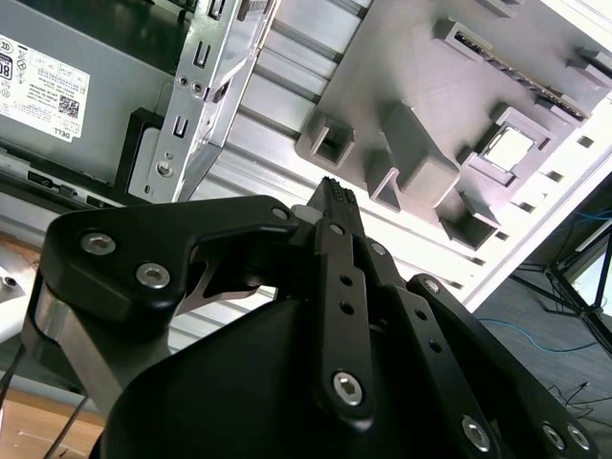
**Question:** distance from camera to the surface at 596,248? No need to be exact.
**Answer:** That's 1285 mm.

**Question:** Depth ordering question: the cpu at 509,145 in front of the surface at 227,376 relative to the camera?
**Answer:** No.

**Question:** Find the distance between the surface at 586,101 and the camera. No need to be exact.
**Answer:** Close to 332 mm.

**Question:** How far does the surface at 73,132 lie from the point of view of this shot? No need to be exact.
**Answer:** The camera is 209 mm from the surface at 73,132.

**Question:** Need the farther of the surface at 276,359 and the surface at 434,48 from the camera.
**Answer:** The more distant is the surface at 434,48.

